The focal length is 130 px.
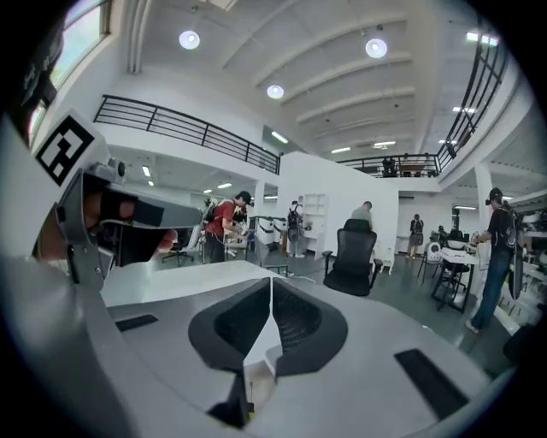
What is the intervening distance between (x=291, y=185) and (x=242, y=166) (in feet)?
5.630

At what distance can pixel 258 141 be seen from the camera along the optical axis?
4228 mm

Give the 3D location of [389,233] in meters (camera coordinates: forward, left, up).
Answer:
(2.350, -2.622, -0.383)

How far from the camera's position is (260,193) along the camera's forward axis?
14.005 ft

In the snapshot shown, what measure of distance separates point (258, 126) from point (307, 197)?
3.123 m

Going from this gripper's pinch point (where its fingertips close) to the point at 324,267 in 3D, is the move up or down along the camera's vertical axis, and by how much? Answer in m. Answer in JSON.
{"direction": "down", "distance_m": 1.035}

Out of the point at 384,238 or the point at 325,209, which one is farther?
the point at 325,209

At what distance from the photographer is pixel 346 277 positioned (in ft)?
4.262

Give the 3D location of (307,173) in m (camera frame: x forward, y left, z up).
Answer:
(3.898, -1.053, 1.389)

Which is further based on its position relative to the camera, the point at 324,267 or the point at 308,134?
the point at 308,134

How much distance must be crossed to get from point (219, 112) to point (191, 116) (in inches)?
38.25

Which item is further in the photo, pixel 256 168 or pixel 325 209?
pixel 256 168

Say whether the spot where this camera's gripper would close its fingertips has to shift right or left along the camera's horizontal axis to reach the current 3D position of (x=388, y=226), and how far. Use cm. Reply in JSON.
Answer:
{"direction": "right", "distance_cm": 262.5}

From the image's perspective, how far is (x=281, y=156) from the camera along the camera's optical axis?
15.573 feet

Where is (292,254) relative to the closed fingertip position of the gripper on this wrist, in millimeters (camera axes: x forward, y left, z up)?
(3300, -517, -961)

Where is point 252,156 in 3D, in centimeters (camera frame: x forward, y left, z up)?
(427.4, 75.2, 211.8)

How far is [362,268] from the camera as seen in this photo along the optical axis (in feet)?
4.460

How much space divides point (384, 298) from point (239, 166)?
4385 millimetres

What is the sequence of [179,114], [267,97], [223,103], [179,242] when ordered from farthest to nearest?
[267,97]
[223,103]
[179,114]
[179,242]

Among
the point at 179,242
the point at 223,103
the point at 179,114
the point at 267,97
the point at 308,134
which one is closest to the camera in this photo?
the point at 179,242

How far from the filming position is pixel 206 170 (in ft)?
12.632

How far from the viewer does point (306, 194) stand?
382.6 centimetres

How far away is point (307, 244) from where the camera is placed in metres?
3.715

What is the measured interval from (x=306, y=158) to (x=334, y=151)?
12.507ft

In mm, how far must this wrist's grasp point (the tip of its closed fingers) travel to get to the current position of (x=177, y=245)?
2513

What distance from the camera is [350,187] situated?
9.877ft

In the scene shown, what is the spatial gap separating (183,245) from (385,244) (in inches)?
164.88
